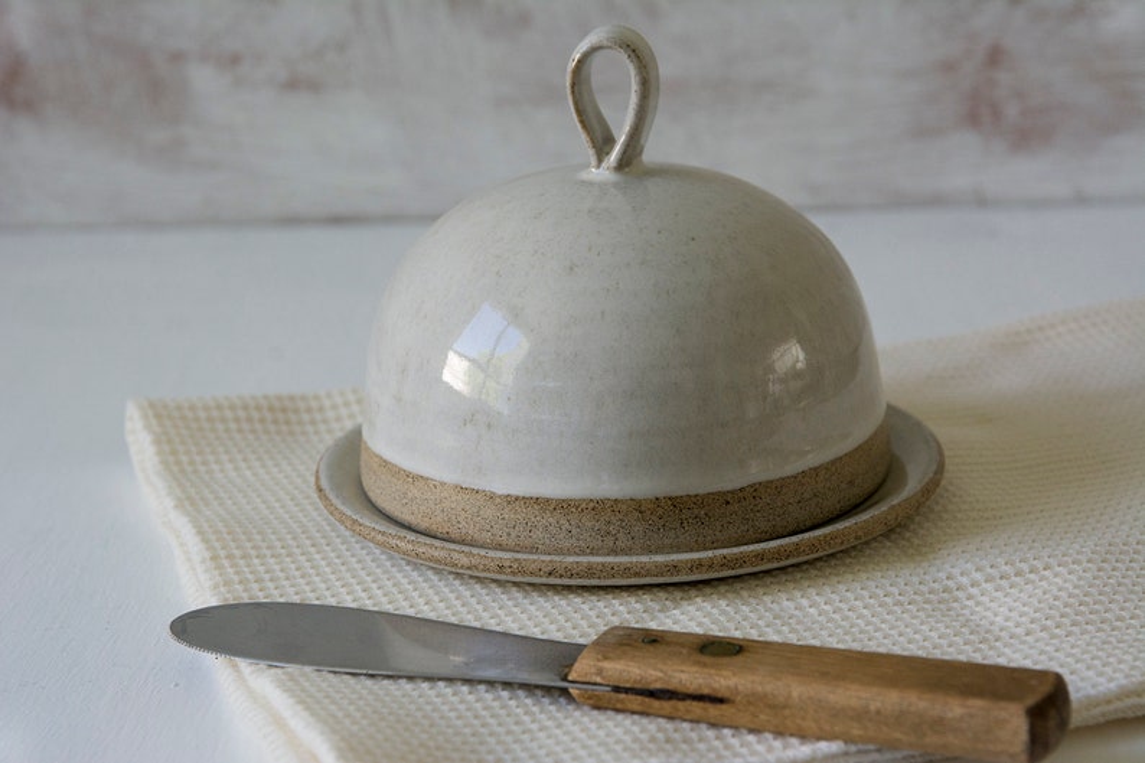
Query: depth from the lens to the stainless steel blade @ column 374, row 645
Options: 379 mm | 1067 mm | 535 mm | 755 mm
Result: 535 mm
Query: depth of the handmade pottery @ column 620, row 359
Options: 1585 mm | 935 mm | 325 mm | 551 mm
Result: 551 mm
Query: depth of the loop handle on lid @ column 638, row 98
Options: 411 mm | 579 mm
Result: 579 mm
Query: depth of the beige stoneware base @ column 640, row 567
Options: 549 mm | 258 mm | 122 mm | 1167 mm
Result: 549 mm
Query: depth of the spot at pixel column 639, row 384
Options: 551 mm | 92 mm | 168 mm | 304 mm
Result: 551 mm
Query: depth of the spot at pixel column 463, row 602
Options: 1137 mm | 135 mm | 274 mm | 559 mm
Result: 559 mm
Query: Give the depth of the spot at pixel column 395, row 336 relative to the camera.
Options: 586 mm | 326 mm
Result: 586 mm
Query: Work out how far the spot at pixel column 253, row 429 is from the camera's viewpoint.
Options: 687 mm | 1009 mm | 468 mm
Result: 687 mm
